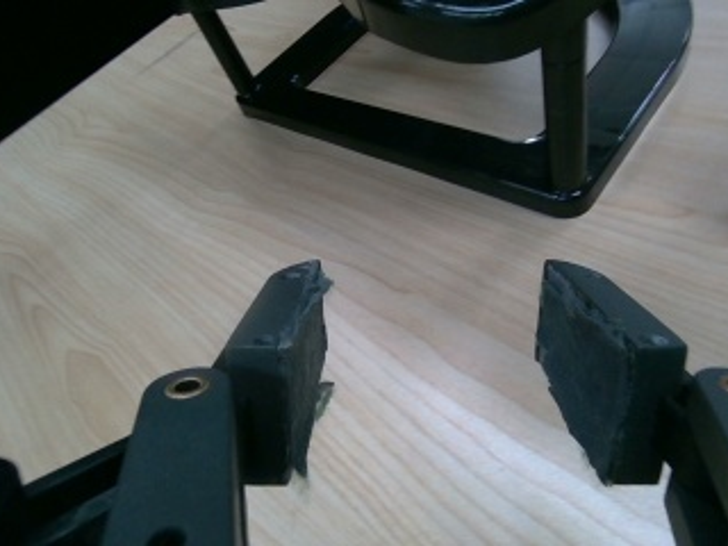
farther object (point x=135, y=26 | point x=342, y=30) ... Point x=135, y=26
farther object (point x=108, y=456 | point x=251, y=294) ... Point x=251, y=294
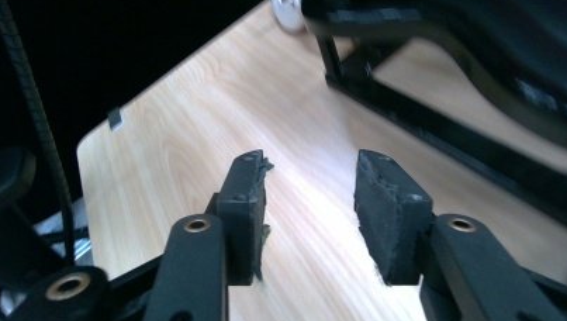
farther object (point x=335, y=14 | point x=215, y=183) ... Point x=215, y=183
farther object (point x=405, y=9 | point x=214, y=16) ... Point x=214, y=16
